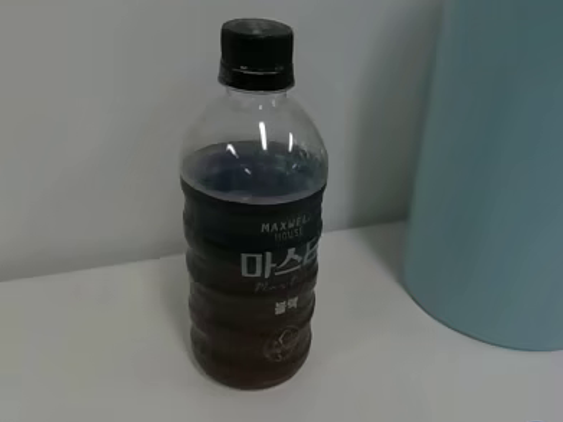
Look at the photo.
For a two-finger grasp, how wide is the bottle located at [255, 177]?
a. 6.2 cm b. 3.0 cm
a
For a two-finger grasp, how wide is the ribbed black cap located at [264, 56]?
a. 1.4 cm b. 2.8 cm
b
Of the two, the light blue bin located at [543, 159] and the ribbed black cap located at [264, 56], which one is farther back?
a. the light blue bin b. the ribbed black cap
a
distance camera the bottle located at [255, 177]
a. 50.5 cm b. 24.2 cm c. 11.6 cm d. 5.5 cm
b
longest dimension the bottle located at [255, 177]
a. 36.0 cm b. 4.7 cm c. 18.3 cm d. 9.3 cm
c
